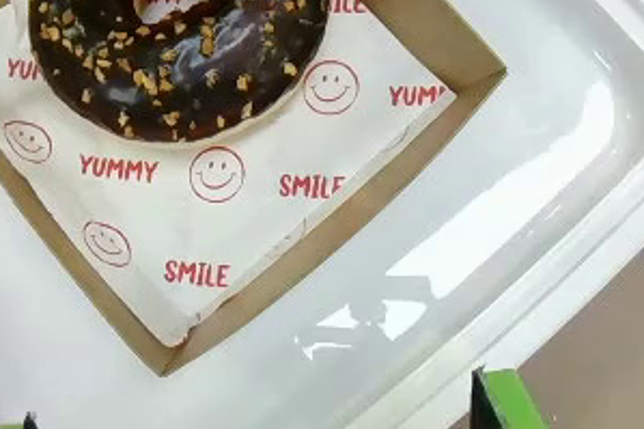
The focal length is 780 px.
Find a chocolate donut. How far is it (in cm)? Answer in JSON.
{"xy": [179, 78], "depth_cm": 21.3}
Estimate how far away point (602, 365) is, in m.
0.223
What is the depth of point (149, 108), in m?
0.216
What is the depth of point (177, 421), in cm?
23.3
